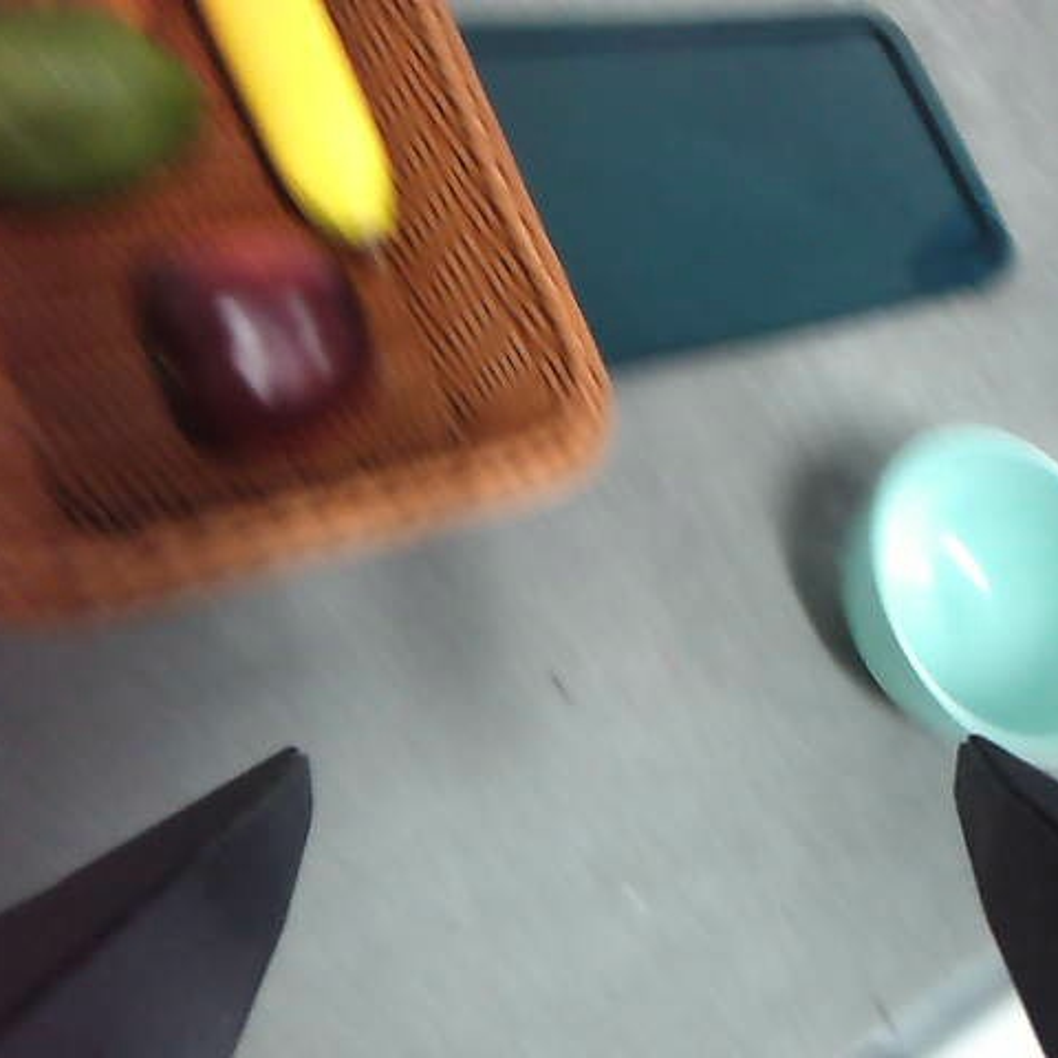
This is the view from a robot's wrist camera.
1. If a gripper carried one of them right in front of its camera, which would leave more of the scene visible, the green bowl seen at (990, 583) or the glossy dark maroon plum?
The glossy dark maroon plum.
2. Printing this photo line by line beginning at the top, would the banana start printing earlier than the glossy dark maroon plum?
Yes.
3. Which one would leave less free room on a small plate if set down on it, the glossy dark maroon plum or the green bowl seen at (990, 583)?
The green bowl.
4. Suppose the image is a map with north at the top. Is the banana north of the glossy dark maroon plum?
Yes.
